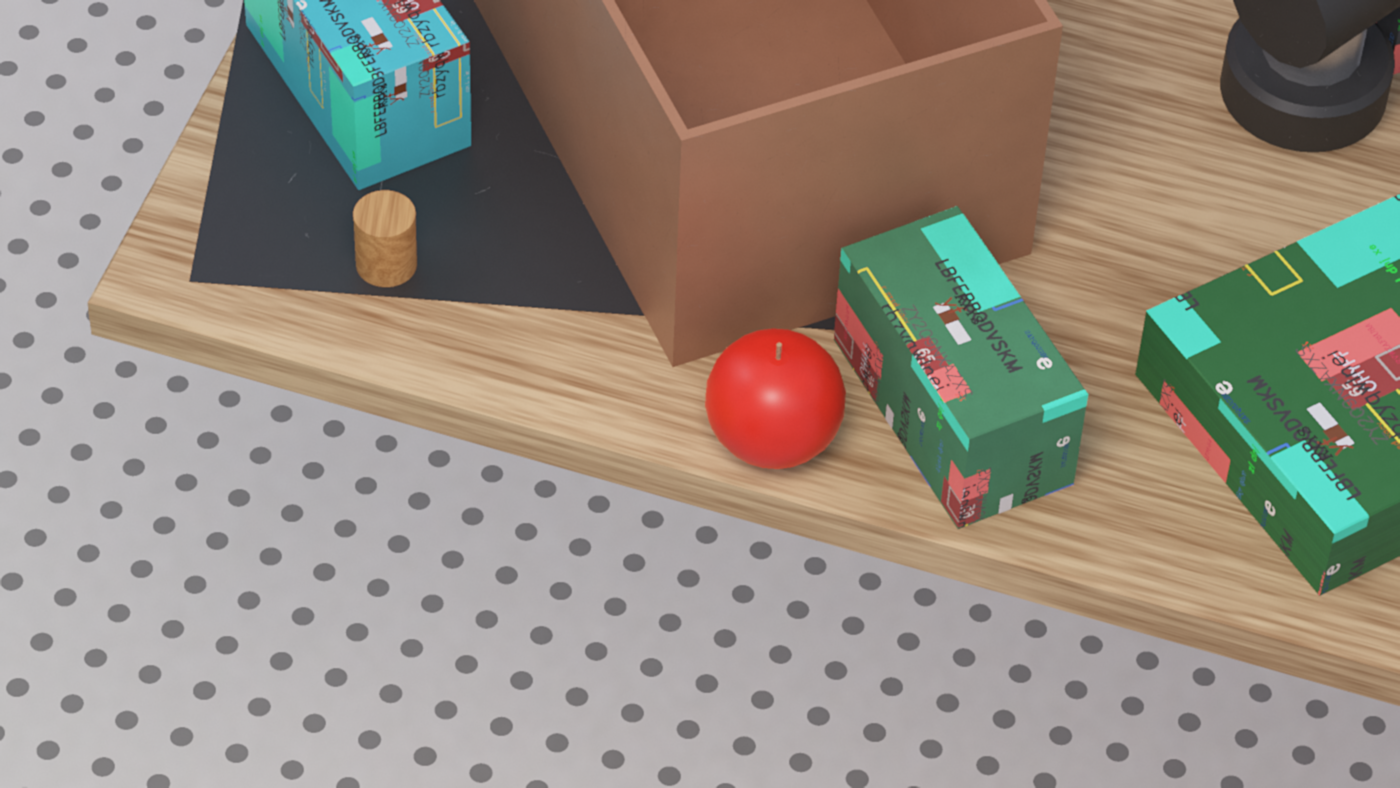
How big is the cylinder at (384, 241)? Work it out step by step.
True span ≈ 4.8 cm
Edge pixels: (383, 191), (386, 286)
Span in pixels = sqrt((386 - 383)^2 + (286 - 191)^2) = 95 px
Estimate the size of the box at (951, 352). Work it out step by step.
True span ≈ 15.2 cm
Edge pixels: (875, 236), (1045, 495)
Span in pixels = sqrt((1045 - 875)^2 + (495 - 236)^2) = 310 px
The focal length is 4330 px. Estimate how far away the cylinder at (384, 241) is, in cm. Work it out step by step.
Depth = focal length * true span / span in pixels = 4330 * 4.8 / 95 = 218.8 cm
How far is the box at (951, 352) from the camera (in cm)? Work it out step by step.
Depth = focal length * true span / span in pixels = 4330 * 15.2 / 310 = 212.3 cm
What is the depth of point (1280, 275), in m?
2.149
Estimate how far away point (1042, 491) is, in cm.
211.9
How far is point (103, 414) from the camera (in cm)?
318.0
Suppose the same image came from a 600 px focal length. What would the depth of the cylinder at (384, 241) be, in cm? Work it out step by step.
Depth = focal length * true span / span in pixels = 600 * 4.8 / 95 = 30.3 cm
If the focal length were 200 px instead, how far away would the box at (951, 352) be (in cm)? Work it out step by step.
Depth = focal length * true span / span in pixels = 200 * 15.2 / 310 = 9.8 cm
